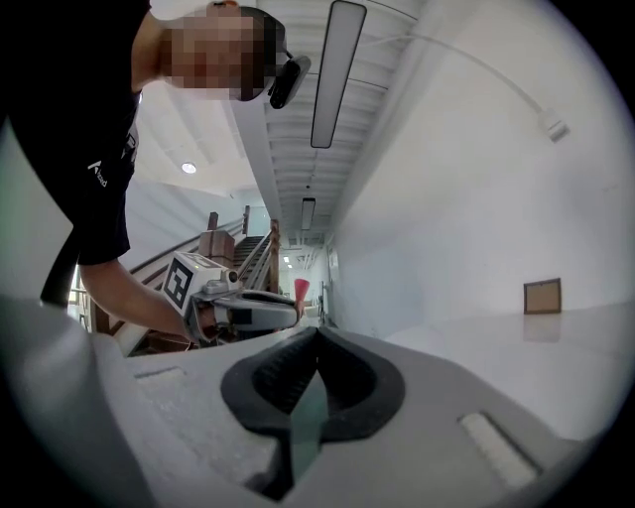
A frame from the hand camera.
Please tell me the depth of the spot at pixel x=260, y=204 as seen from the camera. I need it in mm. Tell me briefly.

The range from the camera to the spot at pixel x=260, y=204 is 5651mm.

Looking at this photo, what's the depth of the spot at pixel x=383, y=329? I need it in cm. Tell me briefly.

The range from the camera to the spot at pixel x=383, y=329 is 136.4cm.

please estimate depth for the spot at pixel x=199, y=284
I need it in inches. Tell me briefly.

From the viewpoint of this photo, the spot at pixel x=199, y=284 is 6.3in away.

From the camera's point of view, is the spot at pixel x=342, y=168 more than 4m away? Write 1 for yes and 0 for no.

0

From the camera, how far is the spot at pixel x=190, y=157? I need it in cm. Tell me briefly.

Measured from the camera, the spot at pixel x=190, y=157 is 309.2cm away.

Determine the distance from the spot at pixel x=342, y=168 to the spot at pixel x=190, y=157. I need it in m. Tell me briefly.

distance from the spot at pixel x=342, y=168 to the spot at pixel x=190, y=157 is roughly 4.392m

